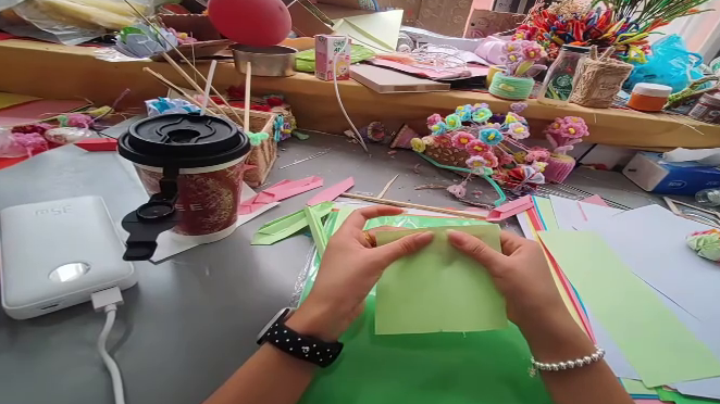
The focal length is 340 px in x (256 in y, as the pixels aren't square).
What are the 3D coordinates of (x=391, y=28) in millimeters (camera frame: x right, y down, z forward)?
(77, -579, 802)

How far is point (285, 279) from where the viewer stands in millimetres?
357

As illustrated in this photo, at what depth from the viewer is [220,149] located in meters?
0.303

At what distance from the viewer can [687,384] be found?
257mm

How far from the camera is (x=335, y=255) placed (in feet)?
0.909

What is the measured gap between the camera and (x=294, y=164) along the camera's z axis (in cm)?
53.9

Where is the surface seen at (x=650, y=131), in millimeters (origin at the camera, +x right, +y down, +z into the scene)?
(498, -159, 494)

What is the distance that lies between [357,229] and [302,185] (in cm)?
20.8

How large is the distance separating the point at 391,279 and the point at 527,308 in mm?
106

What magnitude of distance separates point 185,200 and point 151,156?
0.059 metres

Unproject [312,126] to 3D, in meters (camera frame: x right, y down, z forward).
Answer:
(-0.084, -0.190, 0.658)

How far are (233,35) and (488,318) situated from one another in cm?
62.6

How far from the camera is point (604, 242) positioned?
0.390 meters

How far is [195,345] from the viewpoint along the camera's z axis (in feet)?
1.002

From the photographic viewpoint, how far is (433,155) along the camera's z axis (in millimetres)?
569

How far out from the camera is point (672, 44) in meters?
0.548

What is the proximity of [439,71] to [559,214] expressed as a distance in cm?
44.4

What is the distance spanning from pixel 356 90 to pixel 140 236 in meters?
0.426
